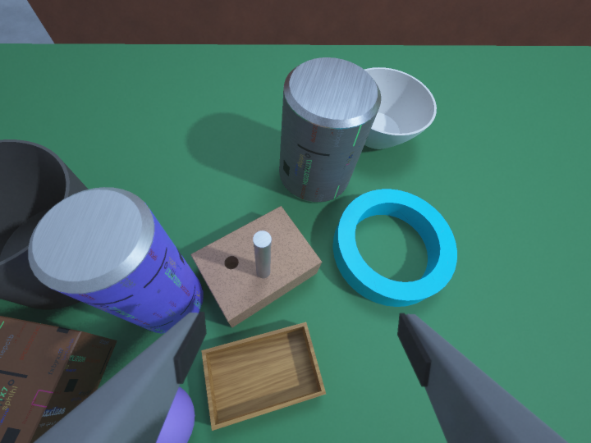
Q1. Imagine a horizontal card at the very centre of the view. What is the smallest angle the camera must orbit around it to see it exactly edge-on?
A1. About 63 degrees.

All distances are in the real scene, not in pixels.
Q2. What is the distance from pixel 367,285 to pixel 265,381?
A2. About 4 inches.

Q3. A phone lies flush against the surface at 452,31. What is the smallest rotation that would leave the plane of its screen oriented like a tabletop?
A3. About 90 degrees.

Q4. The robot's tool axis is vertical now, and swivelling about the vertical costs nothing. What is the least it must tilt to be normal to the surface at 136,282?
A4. About 90 degrees.

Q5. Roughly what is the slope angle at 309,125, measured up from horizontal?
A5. About 89 degrees.

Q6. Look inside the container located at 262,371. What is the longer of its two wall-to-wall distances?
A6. About 3 inches.

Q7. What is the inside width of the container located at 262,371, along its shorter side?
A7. About 2 inches.

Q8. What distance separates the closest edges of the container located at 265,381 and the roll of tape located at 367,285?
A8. About 2 inches.

